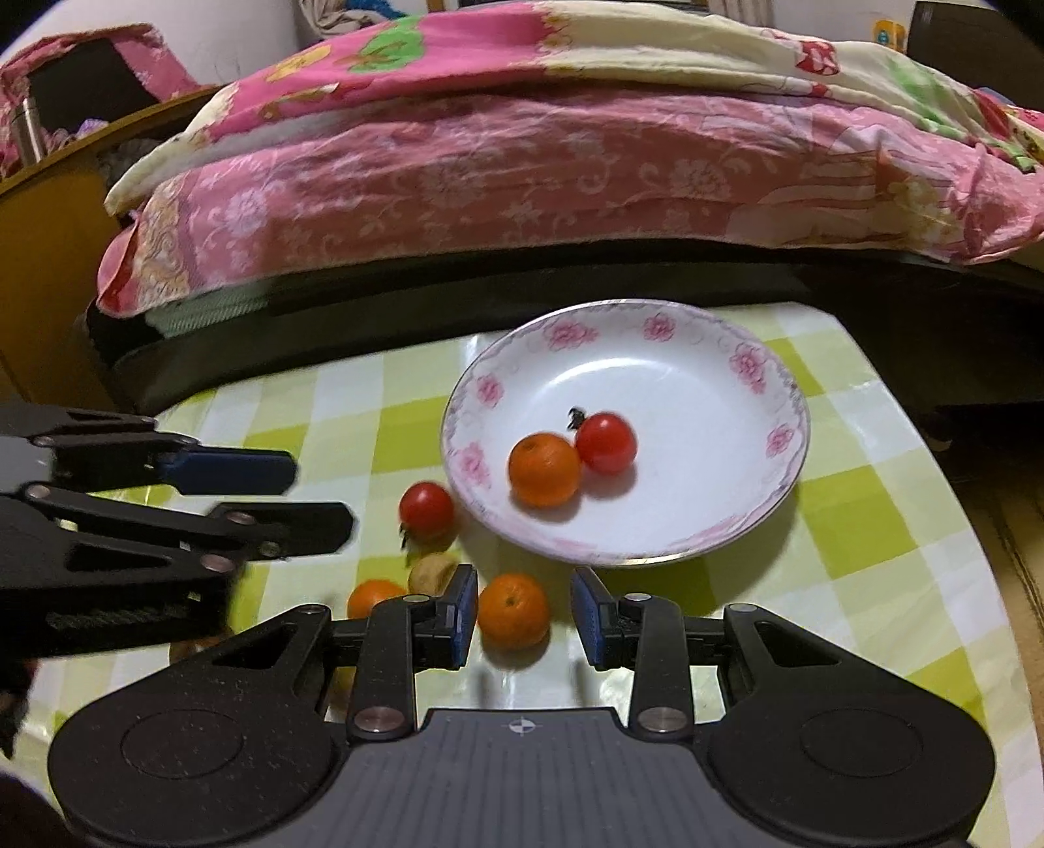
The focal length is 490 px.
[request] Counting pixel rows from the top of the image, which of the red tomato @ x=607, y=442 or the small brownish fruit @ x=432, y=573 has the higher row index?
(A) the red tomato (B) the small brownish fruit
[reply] B
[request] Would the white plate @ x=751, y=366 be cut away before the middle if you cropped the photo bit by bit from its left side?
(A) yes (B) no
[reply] B
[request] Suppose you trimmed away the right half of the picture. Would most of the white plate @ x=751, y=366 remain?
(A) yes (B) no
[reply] B
